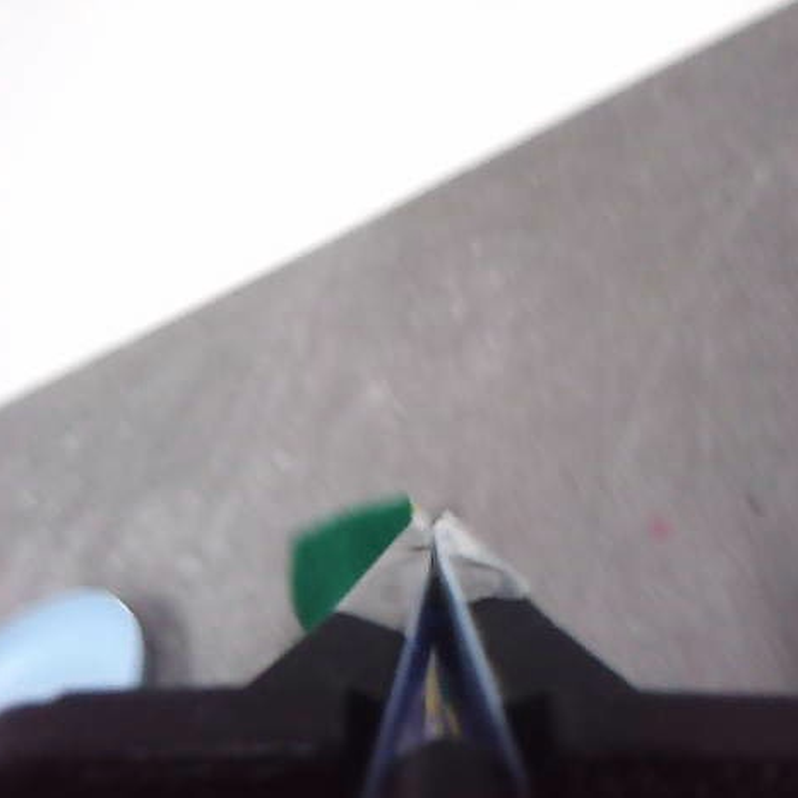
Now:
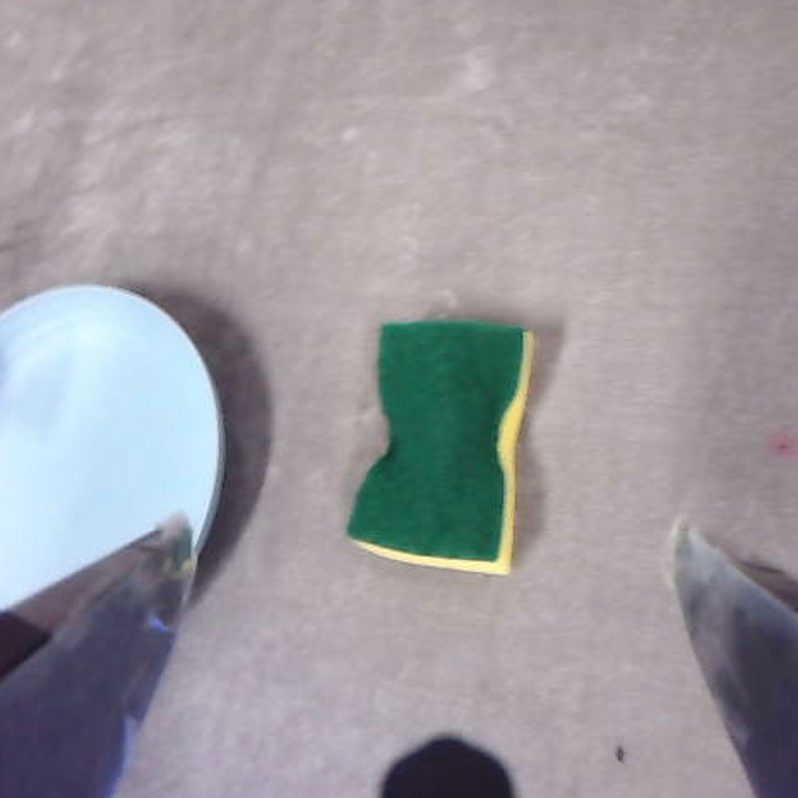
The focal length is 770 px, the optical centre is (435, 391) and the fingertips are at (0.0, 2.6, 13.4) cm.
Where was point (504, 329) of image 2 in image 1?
[394, 506]
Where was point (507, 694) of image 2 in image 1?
out of view
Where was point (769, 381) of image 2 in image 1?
[634, 489]
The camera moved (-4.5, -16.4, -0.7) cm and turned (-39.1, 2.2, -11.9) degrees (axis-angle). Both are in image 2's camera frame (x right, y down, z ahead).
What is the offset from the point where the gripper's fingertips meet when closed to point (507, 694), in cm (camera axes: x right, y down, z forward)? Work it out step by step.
Same point in image 1: out of view, so can't triangulate
Estimated depth ≈ 30.8 cm
Right of the camera = (x − centre x) × depth ÷ focal length = (507 − 435) × 30.8 ÷ 770 = 2.9 cm
Down from the camera = (y − centre y) × depth ÷ focal length = (694 − 391) × 30.8 ÷ 770 = 12.1 cm
Offset = (right, down, depth) − fingertips = (2.9, 12.1, 30.8) − (0.0, 2.6, 13.4) = (2.9, 9.5, 17.4) cm
If I closed now, would that point be between the fingertips? no
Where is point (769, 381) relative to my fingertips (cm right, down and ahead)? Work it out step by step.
Same point in image 1: (634, 489)
Lens distortion: small
Without the rotation = (634, 489) rotated by (39.1, -2.2, 11.9) degrees = (662, -35)
Parallax in y = -35 − 381 = -416 px
Pixels from centre = -35 − 391 = -426 px
Depth = (focal length × move down − pixels from centre × move ahead) ÷ parallax = (770 × (-16.4) − (-426) × (-0.7)) ÷ (-416) = (-12628 − 298.2) ÷ (-416) = -12926.2 ÷ (-416) = 31.1 cm
Right of the camera = (x − centre x) × depth ÷ focal length = (769 − 435) × 31.1 ÷ 770 = 13.5 cm
Down from the camera = (y − centre y) × depth ÷ focal length = (381 − 391) × 31.1 ÷ 770 = -0.4 cm
Offset = (right, down, depth) − fingertips = (13.5, -0.4, 31.1) − (0.0, 2.6, 13.4) = (13.5, -3.0, 17.7) cm
If I closed now, would that point be between the fingertips? no
